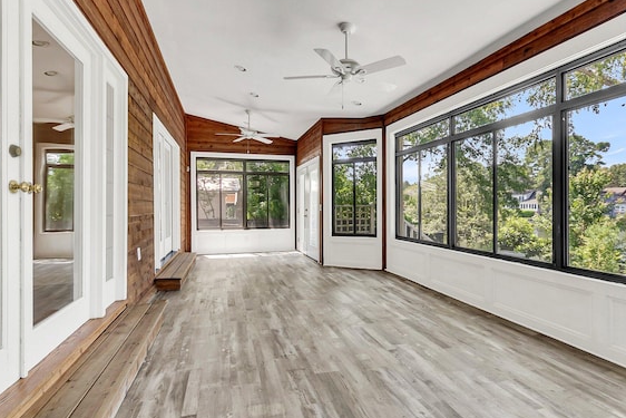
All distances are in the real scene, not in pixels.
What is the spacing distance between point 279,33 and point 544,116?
293 cm

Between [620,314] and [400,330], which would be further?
[400,330]

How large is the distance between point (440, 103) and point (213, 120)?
227 inches

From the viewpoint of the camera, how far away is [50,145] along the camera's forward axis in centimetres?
202

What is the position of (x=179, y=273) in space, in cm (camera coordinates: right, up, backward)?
(-193, -94, -516)

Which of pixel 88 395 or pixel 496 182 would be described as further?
pixel 496 182

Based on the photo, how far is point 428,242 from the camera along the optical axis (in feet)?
17.6

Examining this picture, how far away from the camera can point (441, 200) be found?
511 cm

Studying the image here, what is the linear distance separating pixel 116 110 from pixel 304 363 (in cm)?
266

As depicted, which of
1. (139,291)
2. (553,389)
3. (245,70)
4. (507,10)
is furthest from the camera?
(245,70)

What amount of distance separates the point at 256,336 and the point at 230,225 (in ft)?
19.7

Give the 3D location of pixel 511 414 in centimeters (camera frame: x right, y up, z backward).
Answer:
(120, -123, -209)

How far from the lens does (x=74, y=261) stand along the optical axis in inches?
94.4

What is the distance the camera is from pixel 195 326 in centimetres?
369

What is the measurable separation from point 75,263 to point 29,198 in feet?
2.60

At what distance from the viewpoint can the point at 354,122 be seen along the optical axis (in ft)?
22.6

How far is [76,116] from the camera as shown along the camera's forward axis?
237cm

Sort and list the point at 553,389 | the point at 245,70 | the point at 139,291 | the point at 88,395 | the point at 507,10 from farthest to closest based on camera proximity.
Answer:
the point at 245,70, the point at 139,291, the point at 507,10, the point at 553,389, the point at 88,395

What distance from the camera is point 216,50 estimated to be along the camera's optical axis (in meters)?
4.56

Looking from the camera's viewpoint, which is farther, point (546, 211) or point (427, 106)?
point (427, 106)

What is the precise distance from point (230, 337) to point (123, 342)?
3.42 ft

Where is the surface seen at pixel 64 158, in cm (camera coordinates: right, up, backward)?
(-154, 31, -220)

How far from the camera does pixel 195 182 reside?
8788 millimetres
